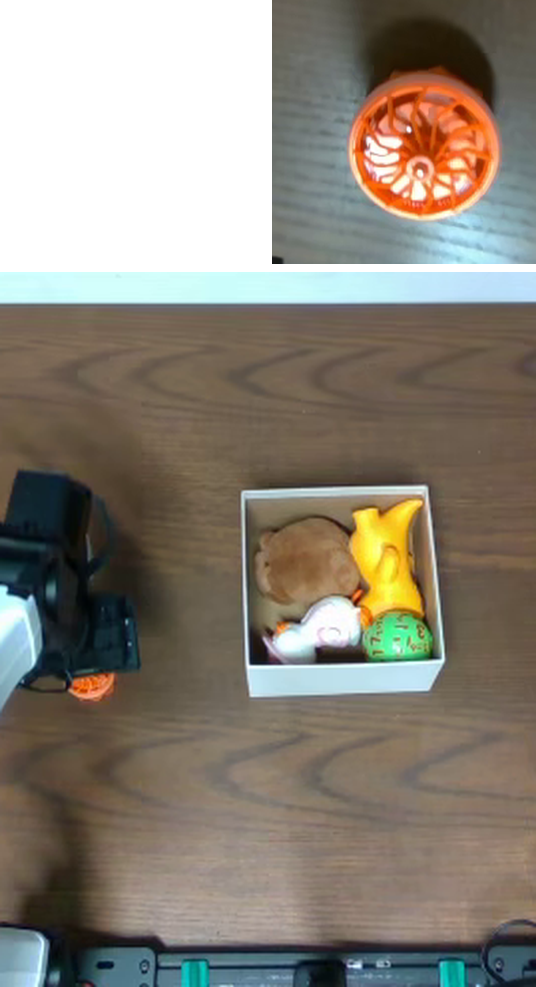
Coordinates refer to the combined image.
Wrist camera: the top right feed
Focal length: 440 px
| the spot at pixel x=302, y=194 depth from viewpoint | 0.182 metres |
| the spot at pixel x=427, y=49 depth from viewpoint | 0.158 metres |
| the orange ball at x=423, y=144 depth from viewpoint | 0.143 metres |
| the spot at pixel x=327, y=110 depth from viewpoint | 0.169 metres |
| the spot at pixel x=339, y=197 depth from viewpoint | 0.181 metres |
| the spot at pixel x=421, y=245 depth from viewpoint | 0.186 metres |
